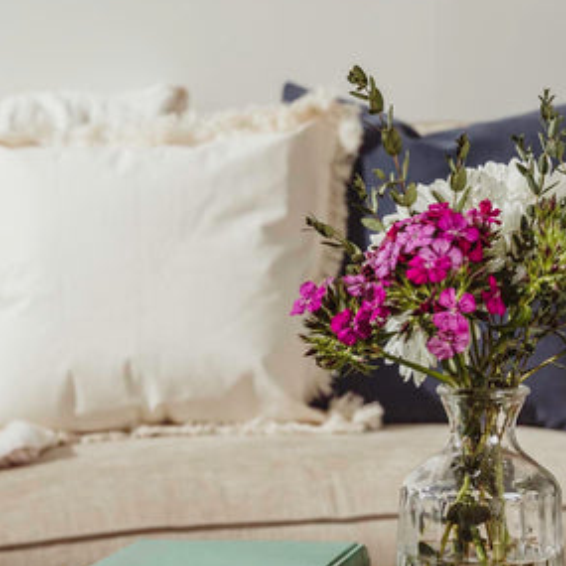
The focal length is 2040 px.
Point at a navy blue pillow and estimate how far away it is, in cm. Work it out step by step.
Pixel: (549, 386)
Opposite edges: (449, 132), (537, 425)
Size in pixels = sqrt((537 - 449)^2 + (425 - 132)^2) = 306 px
Real size ≈ 36.9 cm
Depth = focal length * real size / size in pixels = 2040 * 36.9 / 306 = 246.0 cm
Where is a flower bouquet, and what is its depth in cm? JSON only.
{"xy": [489, 328], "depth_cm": 133.4}
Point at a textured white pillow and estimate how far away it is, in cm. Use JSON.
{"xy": [155, 273], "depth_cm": 236.3}
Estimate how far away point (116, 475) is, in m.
2.048
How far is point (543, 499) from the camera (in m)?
1.352
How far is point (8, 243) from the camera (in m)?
2.400
